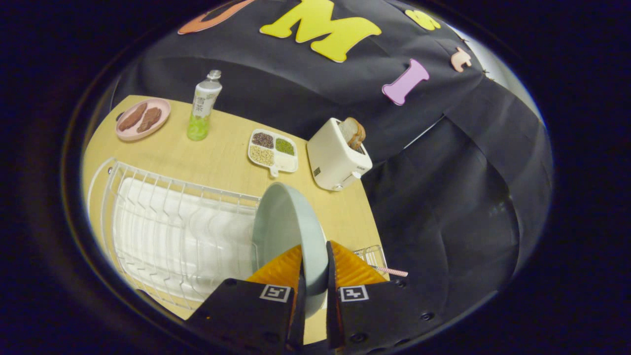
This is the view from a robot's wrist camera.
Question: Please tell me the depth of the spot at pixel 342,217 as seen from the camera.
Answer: approximately 52.0 cm

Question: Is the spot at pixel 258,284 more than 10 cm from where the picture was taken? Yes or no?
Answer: no

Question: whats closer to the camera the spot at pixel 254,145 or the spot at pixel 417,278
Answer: the spot at pixel 254,145

